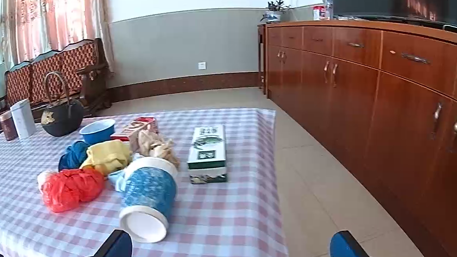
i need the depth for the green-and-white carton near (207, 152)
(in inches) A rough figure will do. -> roughly 14in
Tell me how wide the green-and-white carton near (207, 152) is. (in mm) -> roughly 53mm
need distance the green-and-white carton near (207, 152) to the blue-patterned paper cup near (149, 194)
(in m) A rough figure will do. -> roughly 0.13m
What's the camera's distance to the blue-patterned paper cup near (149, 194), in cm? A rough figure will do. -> roughly 24cm
